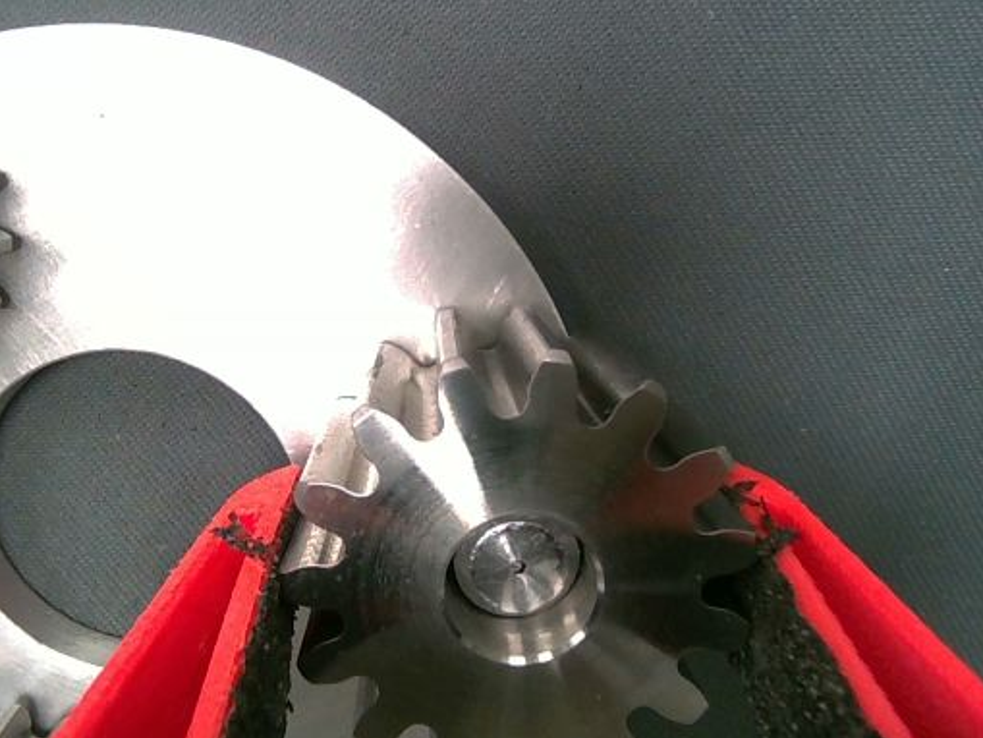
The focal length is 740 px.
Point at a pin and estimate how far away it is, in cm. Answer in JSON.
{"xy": [518, 567], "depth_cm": 7.6}
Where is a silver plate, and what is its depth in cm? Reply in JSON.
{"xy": [199, 190], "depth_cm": 10.0}
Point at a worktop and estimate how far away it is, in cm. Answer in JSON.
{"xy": [740, 74], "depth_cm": 10.9}
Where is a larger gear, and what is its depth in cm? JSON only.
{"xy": [431, 489], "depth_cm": 7.3}
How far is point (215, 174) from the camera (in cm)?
9.9
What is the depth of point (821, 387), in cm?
11.8
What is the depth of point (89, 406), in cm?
11.2
